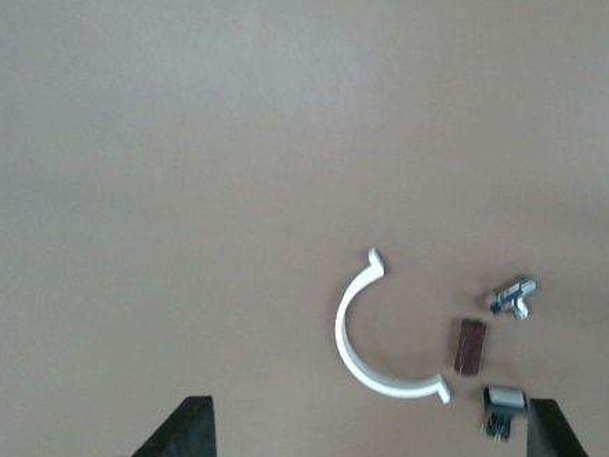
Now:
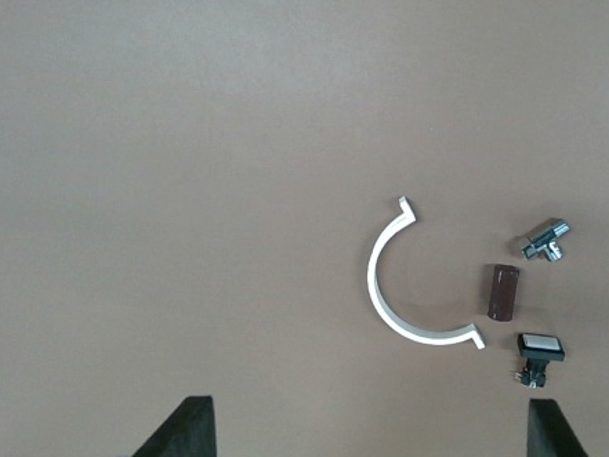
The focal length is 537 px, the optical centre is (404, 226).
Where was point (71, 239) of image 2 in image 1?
[42, 281]
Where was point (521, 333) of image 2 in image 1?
[487, 387]
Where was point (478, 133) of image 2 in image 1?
[448, 190]
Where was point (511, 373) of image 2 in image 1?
[476, 425]
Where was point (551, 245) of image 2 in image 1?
[518, 301]
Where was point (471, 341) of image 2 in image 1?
[437, 395]
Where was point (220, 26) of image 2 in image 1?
[194, 78]
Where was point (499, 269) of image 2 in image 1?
[466, 325]
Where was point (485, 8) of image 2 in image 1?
[457, 69]
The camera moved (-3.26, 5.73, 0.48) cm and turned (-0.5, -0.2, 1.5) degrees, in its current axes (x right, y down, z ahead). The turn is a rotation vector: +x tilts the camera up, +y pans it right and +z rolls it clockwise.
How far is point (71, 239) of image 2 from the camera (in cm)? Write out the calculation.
Match in image 1: (42, 281)
Lens distortion: small
Without the rotation = (42, 281) rotated by (0.5, 0.2, -1.5) degrees = (47, 286)
Parallax in y = 286 − 239 = 47 px
Pixels from centre = 286 − 226 = 60 px
Depth = (focal length × move down − pixels from centre × move ahead) ÷ parallax = (537 × 5.73 − 60 × 0.48) ÷ 47 = (3077.01 − 28.8) ÷ 47 = 3048.21 ÷ 47 = 64.9 cm
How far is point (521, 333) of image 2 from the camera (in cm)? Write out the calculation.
Match in image 1: (487, 387)
Lens distortion: small
Without the rotation = (487, 387) rotated by (0.5, 0.2, -1.5) degrees = (493, 380)
Parallax in y = 380 − 333 = 47 px
Pixels from centre = 380 − 226 = 154 px
Depth = (focal length × move down − pixels from centre × move ahead) ÷ parallax = (537 × 5.73 − 154 × 0.48) ÷ 47 = (3077.01 − 73.92) ÷ 47 = 3003.09 ÷ 47 = 63.9 cm
